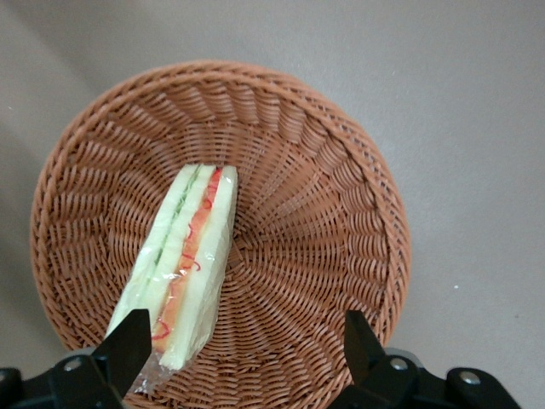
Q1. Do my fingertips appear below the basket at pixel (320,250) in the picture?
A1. Yes.

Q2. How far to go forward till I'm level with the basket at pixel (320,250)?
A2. The basket is 0.120 metres ahead.

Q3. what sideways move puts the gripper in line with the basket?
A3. Should be 0.052 metres to the right.

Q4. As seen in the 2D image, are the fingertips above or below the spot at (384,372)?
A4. The fingertips appear above the spot at (384,372) in the 2D image.

